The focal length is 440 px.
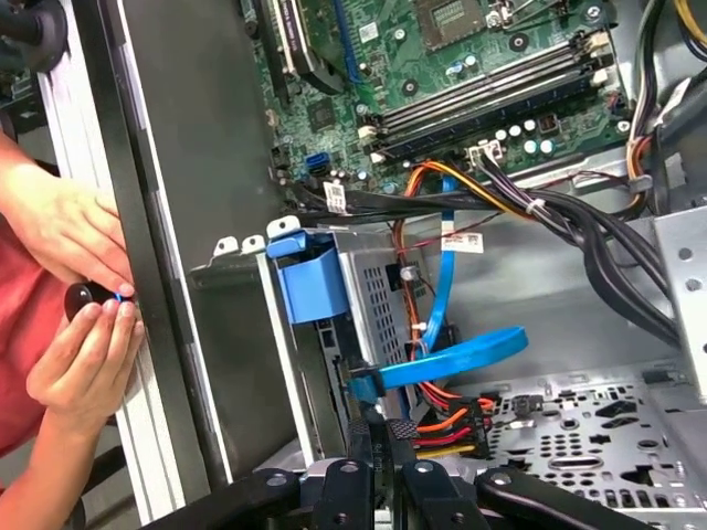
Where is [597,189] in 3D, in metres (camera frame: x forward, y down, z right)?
(0.281, -0.052, 0.159)

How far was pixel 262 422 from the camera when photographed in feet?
0.873

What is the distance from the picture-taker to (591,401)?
0.266 metres

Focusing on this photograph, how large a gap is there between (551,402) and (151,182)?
269mm

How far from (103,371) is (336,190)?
31.9 centimetres

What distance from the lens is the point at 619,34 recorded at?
26.8 cm

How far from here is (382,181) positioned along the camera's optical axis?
0.325 metres

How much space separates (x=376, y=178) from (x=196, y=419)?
205 mm

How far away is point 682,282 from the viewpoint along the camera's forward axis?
0.448 feet

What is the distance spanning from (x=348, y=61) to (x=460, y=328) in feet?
0.698

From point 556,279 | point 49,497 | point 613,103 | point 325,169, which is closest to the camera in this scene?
point 613,103

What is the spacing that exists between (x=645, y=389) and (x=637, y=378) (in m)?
0.019

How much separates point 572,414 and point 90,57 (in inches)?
12.84

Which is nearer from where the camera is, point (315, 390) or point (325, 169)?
point (315, 390)

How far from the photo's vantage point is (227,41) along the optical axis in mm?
332

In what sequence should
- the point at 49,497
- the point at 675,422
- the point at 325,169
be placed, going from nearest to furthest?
the point at 675,422
the point at 325,169
the point at 49,497

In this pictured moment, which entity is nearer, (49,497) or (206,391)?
(206,391)

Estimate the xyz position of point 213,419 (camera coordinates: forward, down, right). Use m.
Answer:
(0.211, 0.072, -0.066)

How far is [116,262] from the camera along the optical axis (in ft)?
1.412

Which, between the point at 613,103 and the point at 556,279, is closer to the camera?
the point at 613,103

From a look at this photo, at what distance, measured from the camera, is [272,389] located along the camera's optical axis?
0.285 meters

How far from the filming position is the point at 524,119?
0.279 metres

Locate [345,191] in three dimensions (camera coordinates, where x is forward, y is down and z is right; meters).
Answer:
(0.262, -0.047, -0.003)
